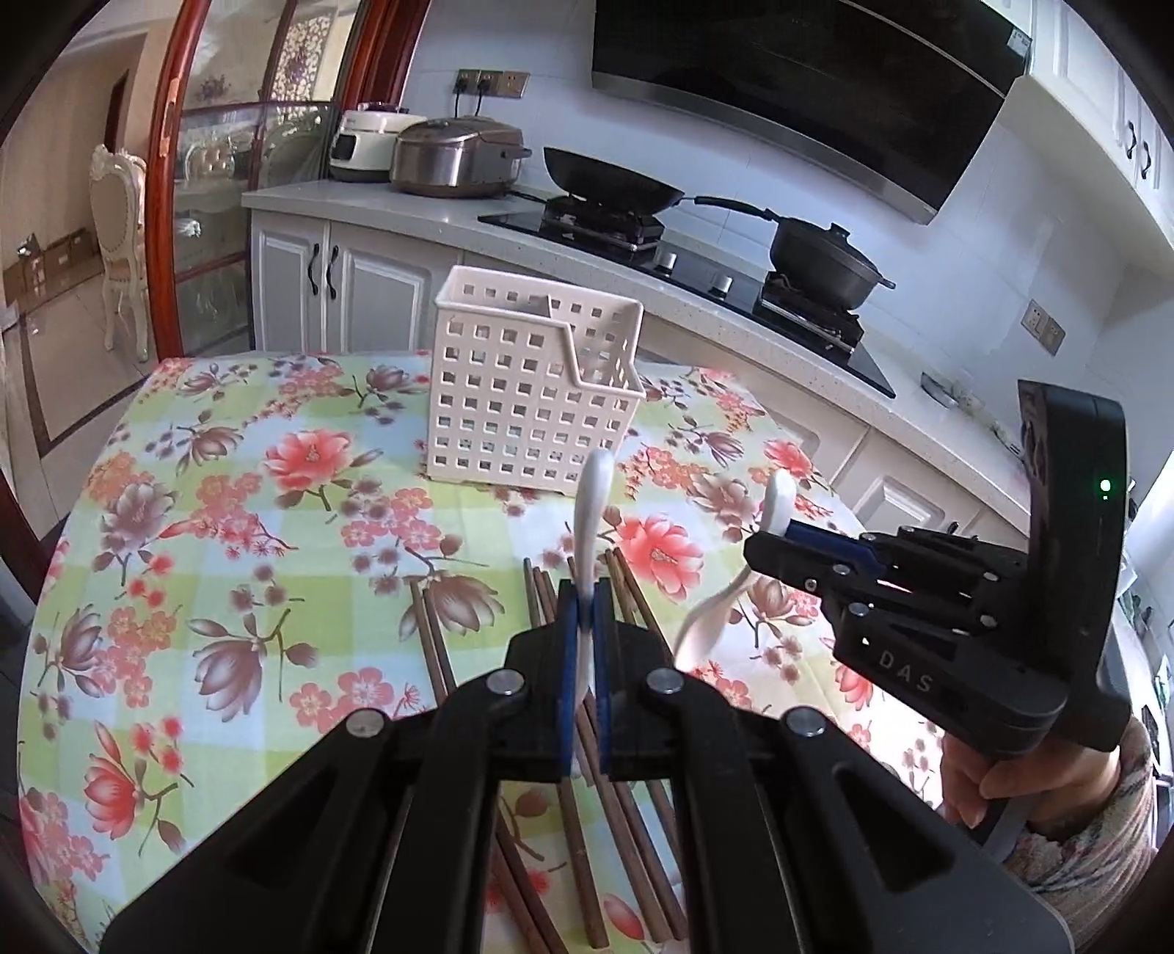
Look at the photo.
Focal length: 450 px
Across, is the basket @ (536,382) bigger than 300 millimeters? Nope.
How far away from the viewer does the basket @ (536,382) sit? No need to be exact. 291 millimeters.
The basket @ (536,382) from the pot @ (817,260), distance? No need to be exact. 683 millimeters.
